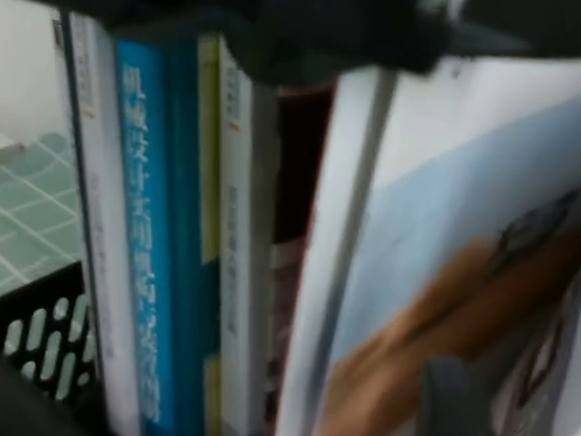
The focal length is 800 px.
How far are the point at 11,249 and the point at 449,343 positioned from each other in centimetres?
47.0

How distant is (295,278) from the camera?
0.29 meters

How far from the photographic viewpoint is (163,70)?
0.825 ft

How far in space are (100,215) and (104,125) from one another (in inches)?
1.49

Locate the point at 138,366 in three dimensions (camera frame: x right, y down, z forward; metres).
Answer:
(-0.064, 0.063, 0.340)

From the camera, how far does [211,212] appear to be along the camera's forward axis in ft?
0.95

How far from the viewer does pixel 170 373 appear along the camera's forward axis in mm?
332

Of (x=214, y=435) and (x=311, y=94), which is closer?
(x=311, y=94)

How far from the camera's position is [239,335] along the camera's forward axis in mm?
316

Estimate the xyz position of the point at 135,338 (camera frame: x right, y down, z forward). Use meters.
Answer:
(-0.063, 0.049, 0.329)

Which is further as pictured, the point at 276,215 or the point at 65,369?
the point at 65,369

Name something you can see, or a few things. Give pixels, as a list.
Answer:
- white book (499, 192)

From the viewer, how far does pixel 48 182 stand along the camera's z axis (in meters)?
0.71

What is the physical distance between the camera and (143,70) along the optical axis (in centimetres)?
25.1

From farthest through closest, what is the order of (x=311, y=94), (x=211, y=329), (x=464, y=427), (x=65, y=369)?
(x=65, y=369) → (x=211, y=329) → (x=311, y=94) → (x=464, y=427)

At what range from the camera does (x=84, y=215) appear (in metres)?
0.31

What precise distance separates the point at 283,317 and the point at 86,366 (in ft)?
0.71

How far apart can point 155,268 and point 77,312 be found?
0.607ft
